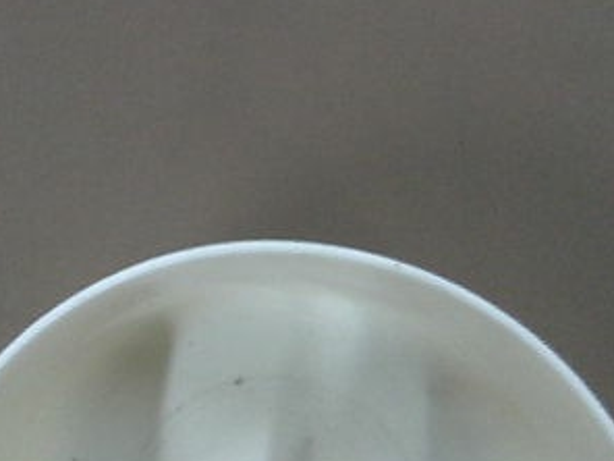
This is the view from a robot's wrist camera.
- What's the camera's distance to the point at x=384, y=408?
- 0.195 m.
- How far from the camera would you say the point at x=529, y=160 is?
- 0.203 m.
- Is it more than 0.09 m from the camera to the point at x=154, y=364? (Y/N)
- Y.
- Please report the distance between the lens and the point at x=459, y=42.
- 0.201 m.
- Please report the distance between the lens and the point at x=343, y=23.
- 0.200 m.
